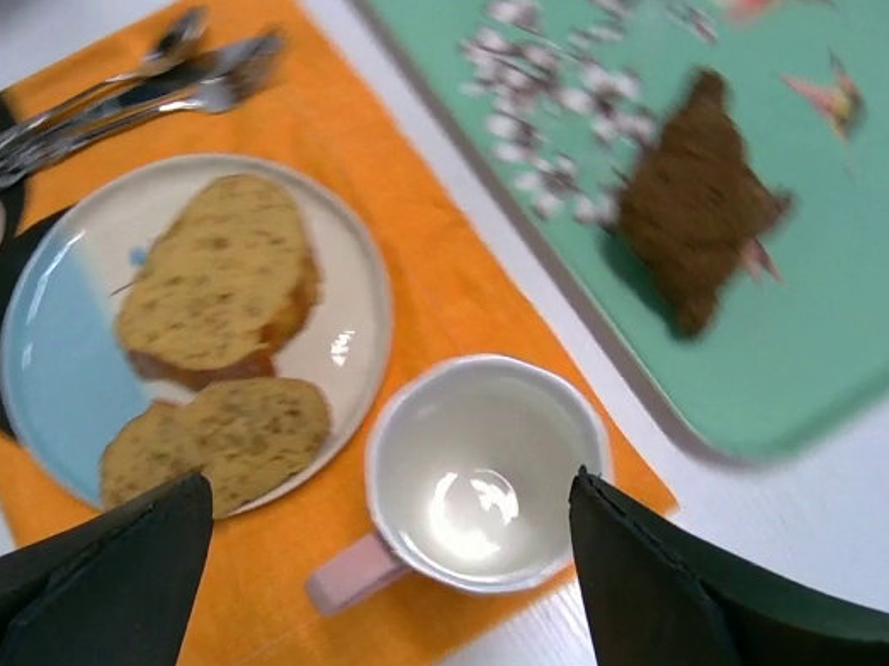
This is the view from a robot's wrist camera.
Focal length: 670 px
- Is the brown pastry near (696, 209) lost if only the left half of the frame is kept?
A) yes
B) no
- A
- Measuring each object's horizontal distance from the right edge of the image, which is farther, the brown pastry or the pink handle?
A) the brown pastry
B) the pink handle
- B
